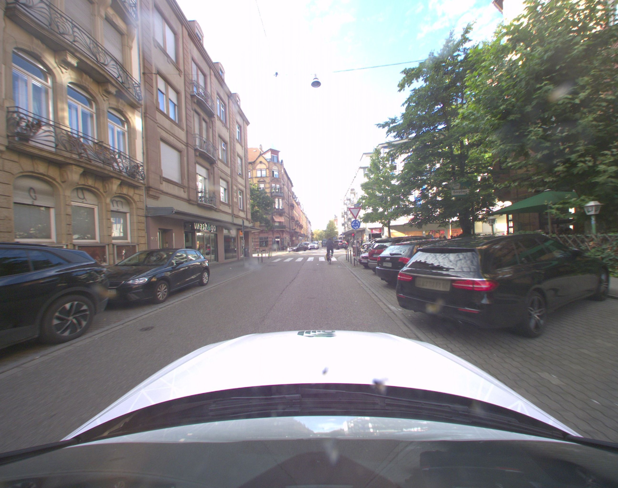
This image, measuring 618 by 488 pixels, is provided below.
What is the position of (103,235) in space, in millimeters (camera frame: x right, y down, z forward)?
(-8039, -264, 8842)

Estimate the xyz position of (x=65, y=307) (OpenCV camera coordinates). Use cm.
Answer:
(-405, 104, 378)

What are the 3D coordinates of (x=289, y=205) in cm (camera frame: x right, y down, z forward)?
(-633, -978, 6107)

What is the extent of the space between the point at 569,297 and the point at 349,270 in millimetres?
8696

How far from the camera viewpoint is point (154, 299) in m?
6.09

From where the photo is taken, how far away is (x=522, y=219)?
13.6 metres

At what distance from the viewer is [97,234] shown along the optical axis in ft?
28.9

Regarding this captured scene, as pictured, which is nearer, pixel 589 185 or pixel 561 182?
pixel 589 185

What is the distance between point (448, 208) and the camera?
12.5 m

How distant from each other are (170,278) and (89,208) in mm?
5261

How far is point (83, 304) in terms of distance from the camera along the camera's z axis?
3.99 meters

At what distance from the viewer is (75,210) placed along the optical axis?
812cm

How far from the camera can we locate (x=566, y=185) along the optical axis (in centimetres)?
816

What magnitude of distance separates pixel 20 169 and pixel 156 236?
17.1ft

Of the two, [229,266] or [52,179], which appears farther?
[229,266]

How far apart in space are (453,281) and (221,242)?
58.4ft

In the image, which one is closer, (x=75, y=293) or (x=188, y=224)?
(x=75, y=293)

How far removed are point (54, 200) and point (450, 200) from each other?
19127 millimetres

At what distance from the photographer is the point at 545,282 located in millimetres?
5466

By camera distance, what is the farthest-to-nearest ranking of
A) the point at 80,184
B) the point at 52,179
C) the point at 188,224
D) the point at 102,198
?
the point at 188,224 > the point at 102,198 > the point at 80,184 > the point at 52,179

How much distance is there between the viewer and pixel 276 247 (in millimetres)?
47817

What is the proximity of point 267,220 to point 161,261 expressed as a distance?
121 feet

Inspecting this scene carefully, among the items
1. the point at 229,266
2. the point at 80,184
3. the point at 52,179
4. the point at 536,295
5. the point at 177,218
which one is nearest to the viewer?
the point at 536,295
